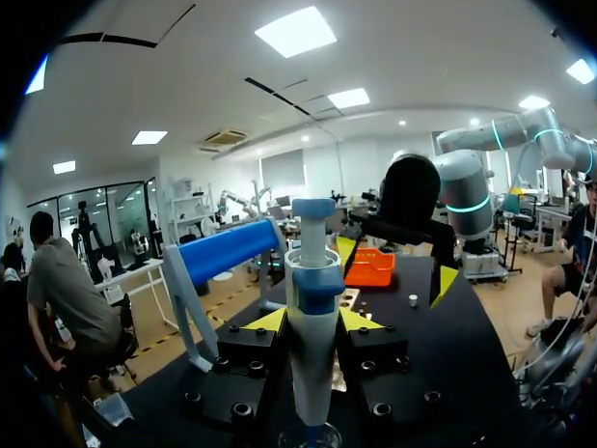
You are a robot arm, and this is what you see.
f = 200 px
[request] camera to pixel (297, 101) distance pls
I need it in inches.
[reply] 114.0 inches
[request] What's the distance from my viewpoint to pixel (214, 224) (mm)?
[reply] 3005 millimetres
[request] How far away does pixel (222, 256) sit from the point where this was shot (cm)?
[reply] 35.1 centimetres
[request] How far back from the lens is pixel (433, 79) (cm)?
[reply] 187.9 centimetres
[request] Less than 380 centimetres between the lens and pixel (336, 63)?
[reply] Yes
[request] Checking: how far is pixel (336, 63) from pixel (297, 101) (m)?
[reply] 1.158 metres
